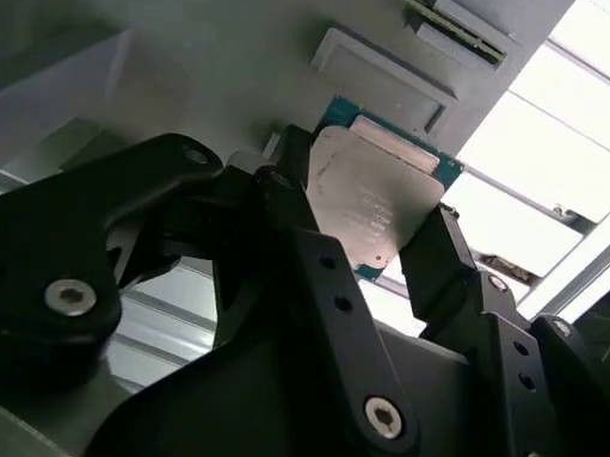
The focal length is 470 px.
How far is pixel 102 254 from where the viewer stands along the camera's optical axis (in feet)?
0.243

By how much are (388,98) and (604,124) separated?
0.100 metres

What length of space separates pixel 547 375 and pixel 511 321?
1.4 cm

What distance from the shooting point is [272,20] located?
17.9cm

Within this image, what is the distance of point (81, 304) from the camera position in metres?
0.065

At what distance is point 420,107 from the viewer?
0.182 m

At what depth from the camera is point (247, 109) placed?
0.200m

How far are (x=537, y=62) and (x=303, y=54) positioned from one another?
96 millimetres

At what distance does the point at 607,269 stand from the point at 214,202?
222 millimetres

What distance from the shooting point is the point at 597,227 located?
225mm

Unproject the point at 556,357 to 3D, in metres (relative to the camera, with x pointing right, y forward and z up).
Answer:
(0.057, 0.105, -0.029)

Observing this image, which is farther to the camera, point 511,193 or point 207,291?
point 207,291

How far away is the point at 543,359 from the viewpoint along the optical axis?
10.6cm

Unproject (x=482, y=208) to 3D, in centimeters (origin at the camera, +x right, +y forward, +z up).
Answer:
(8.7, 22.5, 1.0)

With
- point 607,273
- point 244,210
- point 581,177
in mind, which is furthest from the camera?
point 607,273

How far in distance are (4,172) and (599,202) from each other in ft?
0.949

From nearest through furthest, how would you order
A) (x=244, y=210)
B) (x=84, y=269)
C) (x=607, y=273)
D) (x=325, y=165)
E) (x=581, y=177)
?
(x=84, y=269)
(x=244, y=210)
(x=325, y=165)
(x=581, y=177)
(x=607, y=273)

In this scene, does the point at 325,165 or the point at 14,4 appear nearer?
the point at 325,165

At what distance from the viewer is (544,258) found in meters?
0.237

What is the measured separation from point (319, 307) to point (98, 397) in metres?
0.033

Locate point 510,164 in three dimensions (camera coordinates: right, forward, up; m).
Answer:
(0.094, 0.211, 0.030)

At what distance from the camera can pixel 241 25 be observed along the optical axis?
182 millimetres

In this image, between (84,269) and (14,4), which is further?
(14,4)
